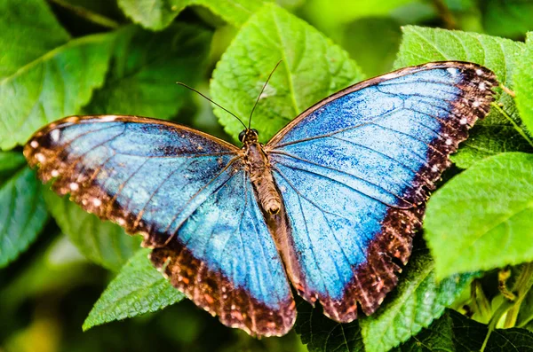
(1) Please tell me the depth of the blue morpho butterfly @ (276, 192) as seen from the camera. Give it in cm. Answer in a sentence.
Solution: The camera sees the blue morpho butterfly @ (276, 192) at a depth of 24.3 cm.
